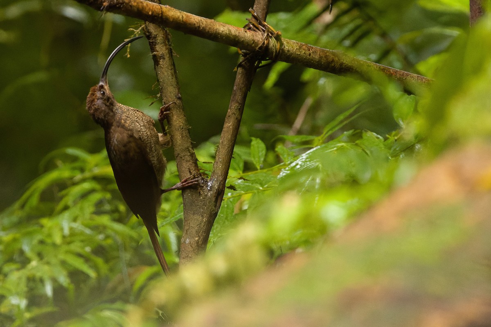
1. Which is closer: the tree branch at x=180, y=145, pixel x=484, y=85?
pixel x=484, y=85
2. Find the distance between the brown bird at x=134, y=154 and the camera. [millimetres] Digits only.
922
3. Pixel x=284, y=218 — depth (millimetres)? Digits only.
489
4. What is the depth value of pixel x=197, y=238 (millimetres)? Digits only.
680
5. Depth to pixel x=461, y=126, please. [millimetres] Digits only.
468
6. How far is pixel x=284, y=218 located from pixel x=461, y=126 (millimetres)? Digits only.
141
